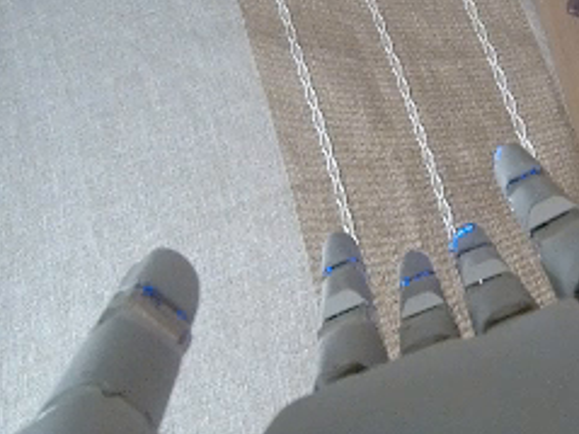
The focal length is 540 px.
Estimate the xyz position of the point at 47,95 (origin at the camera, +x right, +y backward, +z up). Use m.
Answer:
(-0.298, -0.789, 0.145)

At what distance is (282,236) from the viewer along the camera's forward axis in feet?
2.030

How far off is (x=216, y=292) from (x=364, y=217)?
180mm

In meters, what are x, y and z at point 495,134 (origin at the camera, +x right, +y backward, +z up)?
(0.226, -0.559, 0.083)

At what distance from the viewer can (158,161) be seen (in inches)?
27.66

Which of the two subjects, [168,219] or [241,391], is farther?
[168,219]

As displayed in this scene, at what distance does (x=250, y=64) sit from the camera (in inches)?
27.17

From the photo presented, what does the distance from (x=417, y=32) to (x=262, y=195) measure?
0.252 m

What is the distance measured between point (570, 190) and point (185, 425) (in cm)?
46.0

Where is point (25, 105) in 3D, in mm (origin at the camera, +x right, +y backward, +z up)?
(-326, -796, 133)

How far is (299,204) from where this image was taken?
62.0cm

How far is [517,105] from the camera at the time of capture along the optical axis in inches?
21.98

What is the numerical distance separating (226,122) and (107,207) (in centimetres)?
16.8

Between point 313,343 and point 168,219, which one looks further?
point 168,219

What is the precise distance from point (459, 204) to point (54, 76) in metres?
0.553

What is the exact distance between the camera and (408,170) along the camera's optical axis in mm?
584

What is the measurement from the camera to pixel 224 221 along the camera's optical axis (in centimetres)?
65.0

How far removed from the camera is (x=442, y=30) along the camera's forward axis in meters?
0.611

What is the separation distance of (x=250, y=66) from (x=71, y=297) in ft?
1.052

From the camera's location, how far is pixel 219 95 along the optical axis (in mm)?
696
